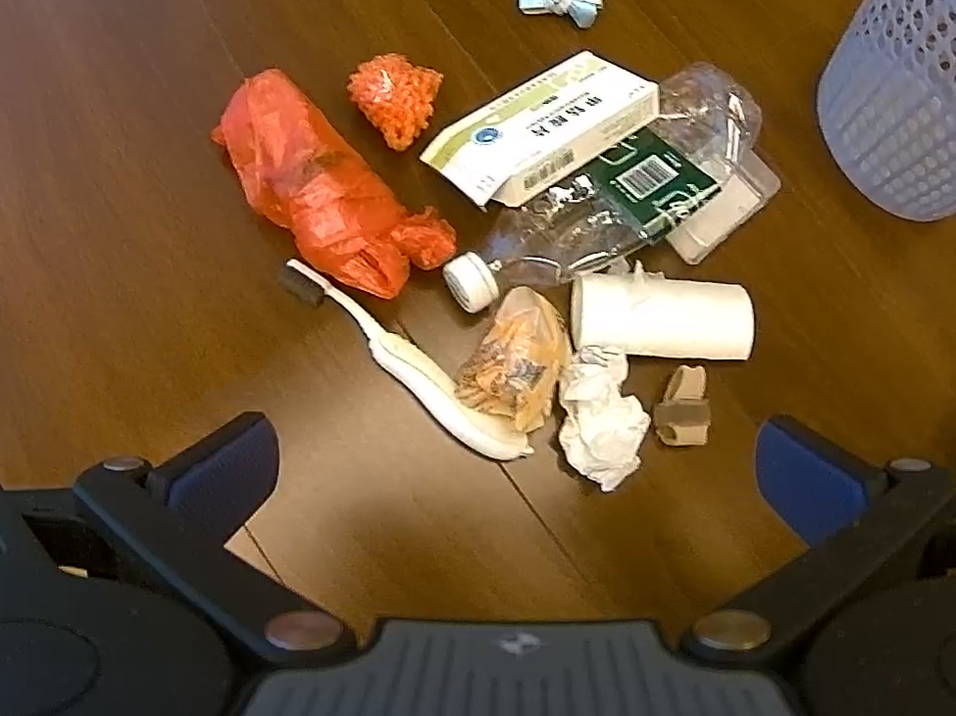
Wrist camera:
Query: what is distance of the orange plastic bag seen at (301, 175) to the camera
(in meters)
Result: 0.385 meters
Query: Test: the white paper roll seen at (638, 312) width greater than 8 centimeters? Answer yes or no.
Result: No
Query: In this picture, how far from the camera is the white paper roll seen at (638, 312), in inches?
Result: 17.0 inches
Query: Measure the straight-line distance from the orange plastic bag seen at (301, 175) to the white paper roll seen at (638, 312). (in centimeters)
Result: 21.0 centimeters
